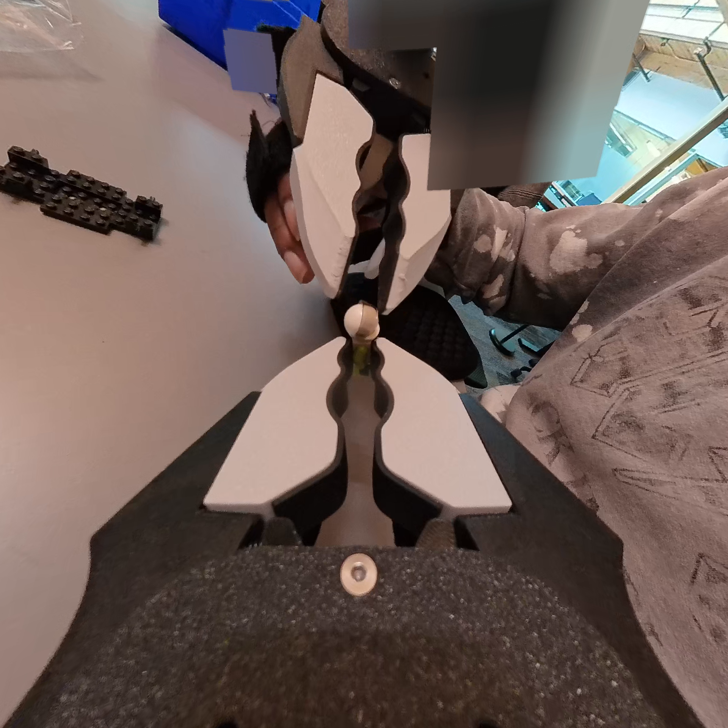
farther object (the cream helmet @ x=361, y=321 | the surface at x=392, y=421): The cream helmet @ x=361, y=321
proximity winner the surface at x=103, y=461 vs the surface at x=12, y=47: The surface at x=103, y=461
depth separation the surface at x=715, y=611 to the surface at x=720, y=159: 347.8 cm
the surface at x=407, y=138 camera depth: 13.6 cm
distance camera to the surface at x=726, y=624: 15.0 cm
